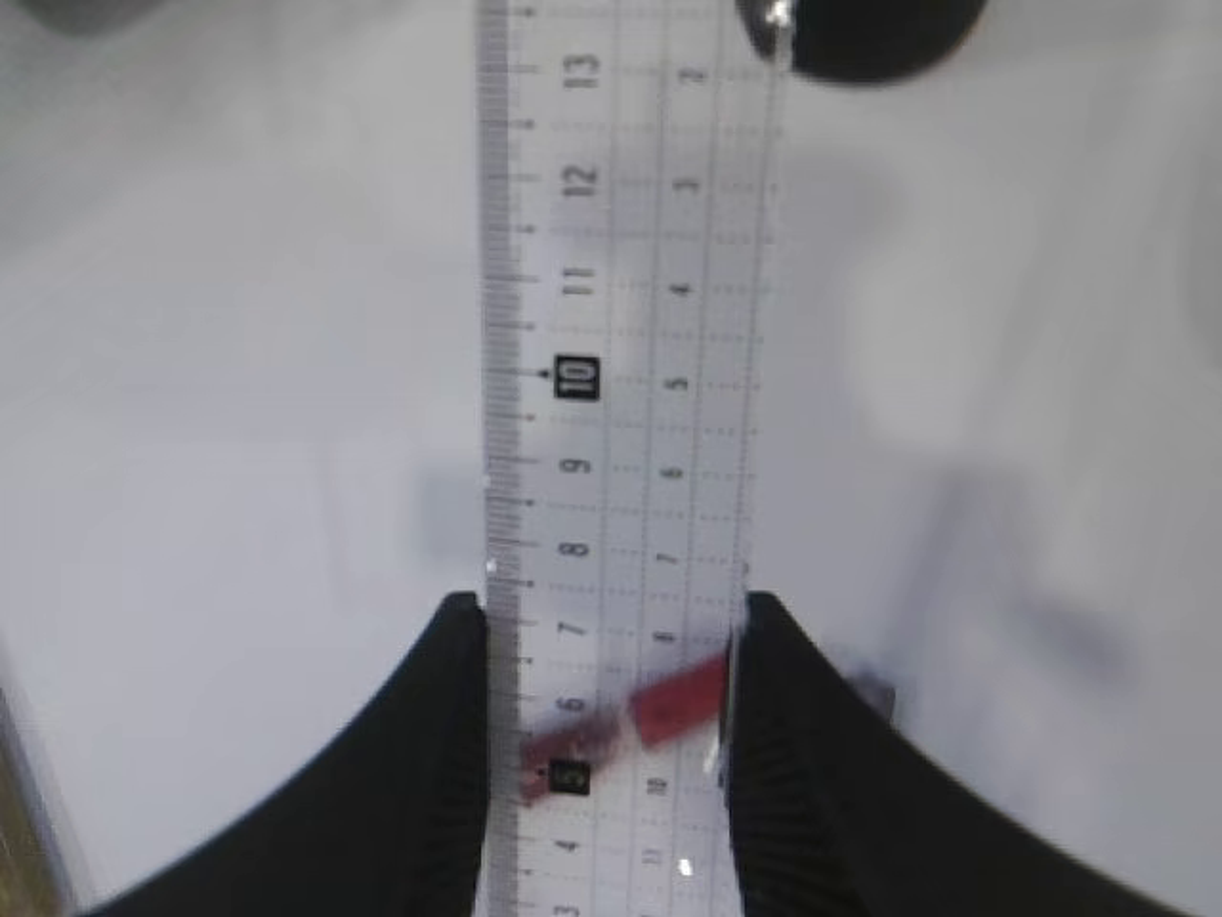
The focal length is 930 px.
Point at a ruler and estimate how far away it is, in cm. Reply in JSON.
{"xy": [625, 109], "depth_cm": 10.2}
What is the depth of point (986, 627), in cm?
23.9
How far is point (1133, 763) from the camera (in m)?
0.230
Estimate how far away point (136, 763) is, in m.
0.241
